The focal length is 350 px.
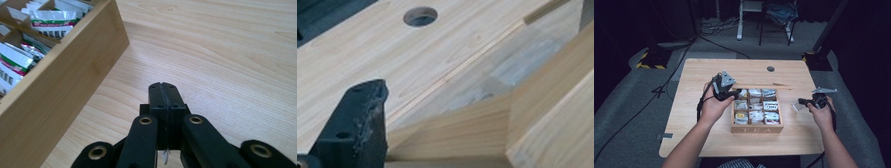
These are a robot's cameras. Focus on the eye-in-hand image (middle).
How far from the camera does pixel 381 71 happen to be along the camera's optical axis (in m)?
0.43

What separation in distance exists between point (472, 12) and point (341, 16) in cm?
138.2

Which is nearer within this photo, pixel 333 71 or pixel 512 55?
pixel 512 55

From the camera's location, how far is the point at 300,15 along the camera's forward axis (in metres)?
1.80

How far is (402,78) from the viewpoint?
423mm

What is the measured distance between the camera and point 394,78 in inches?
16.73

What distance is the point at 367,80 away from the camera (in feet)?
1.40

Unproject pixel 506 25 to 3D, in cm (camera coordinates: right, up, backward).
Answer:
(8.0, 7.7, -47.9)

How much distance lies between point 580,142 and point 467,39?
1.324 ft

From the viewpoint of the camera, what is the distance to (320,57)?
46.7 centimetres

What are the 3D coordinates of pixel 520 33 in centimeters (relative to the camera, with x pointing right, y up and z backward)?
(6.9, 4.7, -33.5)

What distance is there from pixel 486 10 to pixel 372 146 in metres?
0.44

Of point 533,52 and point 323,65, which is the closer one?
point 533,52

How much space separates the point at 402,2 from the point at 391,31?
0.07 metres

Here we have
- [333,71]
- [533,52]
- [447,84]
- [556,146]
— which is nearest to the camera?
[556,146]

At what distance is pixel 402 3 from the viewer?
541mm

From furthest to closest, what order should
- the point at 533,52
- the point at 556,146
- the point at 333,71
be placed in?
1. the point at 333,71
2. the point at 533,52
3. the point at 556,146

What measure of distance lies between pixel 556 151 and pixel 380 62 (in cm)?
39.9

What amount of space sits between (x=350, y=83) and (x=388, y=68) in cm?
4.9

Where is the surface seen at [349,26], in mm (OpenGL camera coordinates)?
(-139, 82, -511)

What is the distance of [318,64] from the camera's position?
458mm

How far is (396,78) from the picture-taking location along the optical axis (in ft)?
1.39
